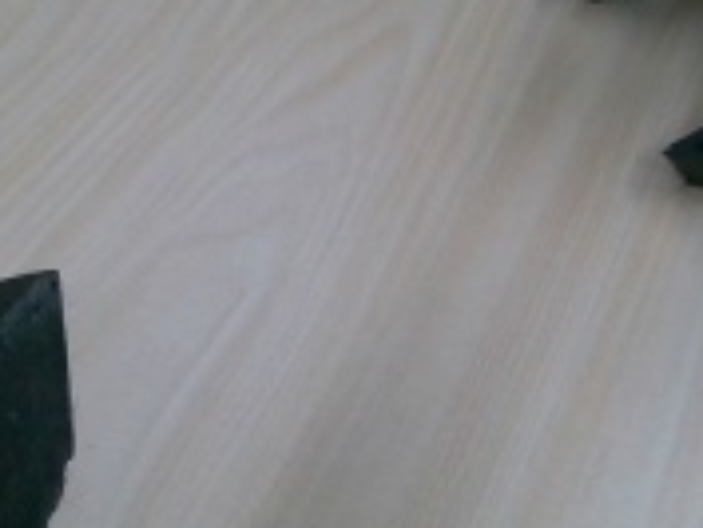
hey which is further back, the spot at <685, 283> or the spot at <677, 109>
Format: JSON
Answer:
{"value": "spot at <677, 109>"}
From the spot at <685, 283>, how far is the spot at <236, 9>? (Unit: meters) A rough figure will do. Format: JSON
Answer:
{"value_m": 0.18}
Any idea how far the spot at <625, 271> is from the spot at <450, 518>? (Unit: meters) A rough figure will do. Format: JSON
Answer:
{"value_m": 0.10}
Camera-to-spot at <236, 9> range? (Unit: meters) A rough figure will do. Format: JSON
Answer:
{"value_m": 0.31}
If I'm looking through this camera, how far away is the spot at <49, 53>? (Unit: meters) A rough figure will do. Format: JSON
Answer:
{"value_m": 0.29}
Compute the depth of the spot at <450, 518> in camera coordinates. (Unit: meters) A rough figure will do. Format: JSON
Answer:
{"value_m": 0.22}
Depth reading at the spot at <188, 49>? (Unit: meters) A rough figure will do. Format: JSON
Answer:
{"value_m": 0.30}
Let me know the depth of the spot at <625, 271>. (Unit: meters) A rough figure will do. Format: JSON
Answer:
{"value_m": 0.26}
